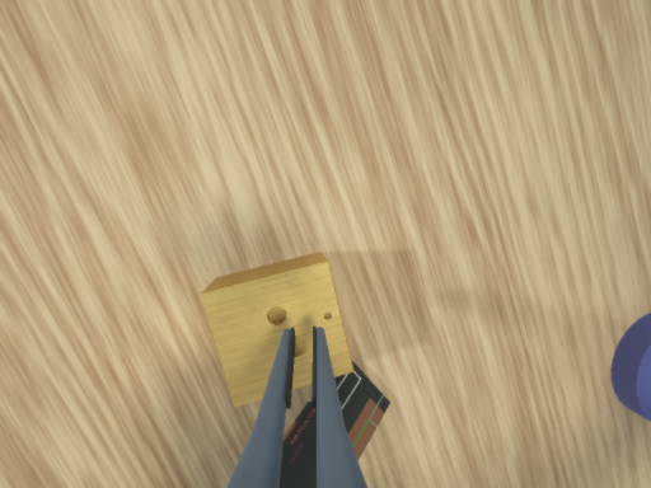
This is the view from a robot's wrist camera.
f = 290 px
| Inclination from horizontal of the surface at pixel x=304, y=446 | 27 degrees |
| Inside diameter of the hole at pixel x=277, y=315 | 1.0 cm |
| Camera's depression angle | 80 degrees |
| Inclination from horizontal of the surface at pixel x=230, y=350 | 0 degrees |
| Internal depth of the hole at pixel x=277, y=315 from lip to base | 0.7 cm |
